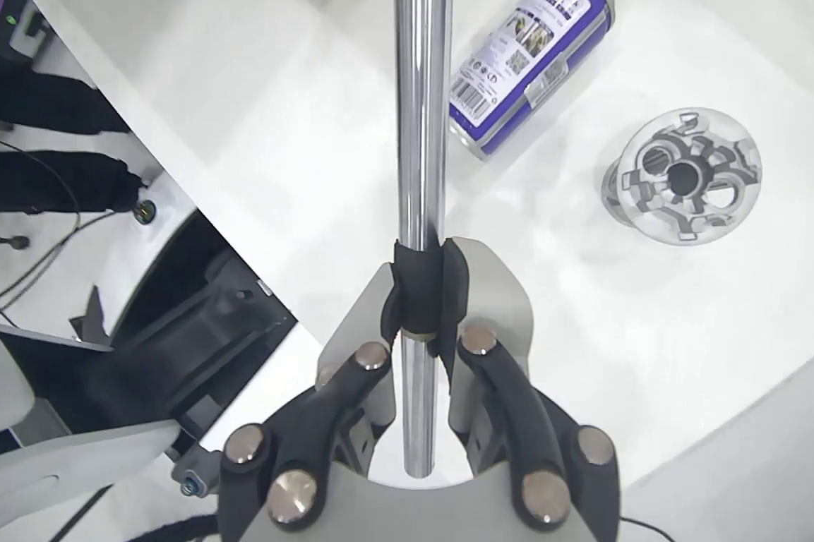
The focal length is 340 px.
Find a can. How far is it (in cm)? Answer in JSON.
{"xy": [565, 14], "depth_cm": 15.8}
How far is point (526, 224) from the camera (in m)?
0.216
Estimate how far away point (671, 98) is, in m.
0.189
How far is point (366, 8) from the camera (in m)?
0.222
